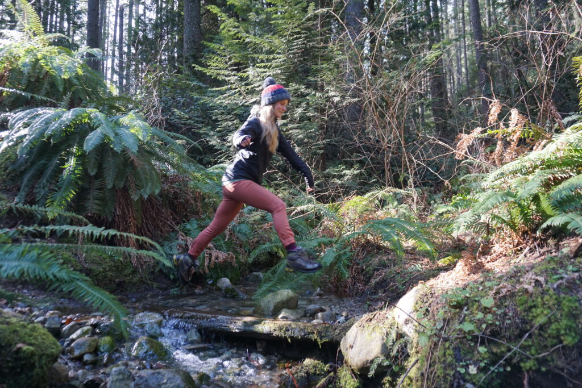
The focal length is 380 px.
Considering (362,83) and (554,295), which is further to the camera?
(362,83)

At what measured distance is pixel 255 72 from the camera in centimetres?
923

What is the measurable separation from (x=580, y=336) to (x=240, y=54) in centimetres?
923

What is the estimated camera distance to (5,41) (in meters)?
5.72

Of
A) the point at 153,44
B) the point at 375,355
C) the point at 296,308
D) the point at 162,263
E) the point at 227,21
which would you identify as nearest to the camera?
the point at 375,355

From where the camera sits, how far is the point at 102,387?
9.16 ft

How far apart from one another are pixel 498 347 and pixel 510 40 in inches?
400

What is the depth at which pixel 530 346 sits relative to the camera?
252cm

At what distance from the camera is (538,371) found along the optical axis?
96.3 inches

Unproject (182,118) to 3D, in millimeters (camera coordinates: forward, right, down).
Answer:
(9906, -2806, -1949)

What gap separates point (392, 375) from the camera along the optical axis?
9.52 ft

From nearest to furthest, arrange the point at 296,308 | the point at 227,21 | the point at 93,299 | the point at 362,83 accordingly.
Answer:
1. the point at 93,299
2. the point at 296,308
3. the point at 362,83
4. the point at 227,21

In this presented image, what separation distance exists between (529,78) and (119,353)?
1144 cm

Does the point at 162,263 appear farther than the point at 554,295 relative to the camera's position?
Yes

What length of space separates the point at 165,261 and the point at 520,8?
10.6m

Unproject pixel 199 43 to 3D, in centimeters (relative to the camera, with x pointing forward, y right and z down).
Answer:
(1317, -315, -516)

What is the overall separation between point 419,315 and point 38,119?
459cm

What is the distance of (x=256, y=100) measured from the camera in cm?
923

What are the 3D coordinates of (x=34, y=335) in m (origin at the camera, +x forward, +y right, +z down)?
(2.63, -1.76, 0.97)

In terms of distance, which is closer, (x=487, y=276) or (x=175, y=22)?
(x=487, y=276)

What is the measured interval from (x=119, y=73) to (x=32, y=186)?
1456 cm

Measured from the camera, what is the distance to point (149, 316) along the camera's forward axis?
403cm

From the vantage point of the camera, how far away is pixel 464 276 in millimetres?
3625
